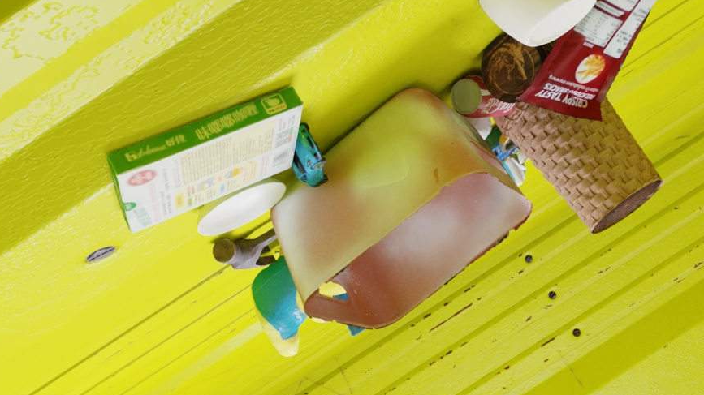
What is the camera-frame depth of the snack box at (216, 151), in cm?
68.9
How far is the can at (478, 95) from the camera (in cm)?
94.2
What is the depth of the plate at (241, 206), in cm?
81.6
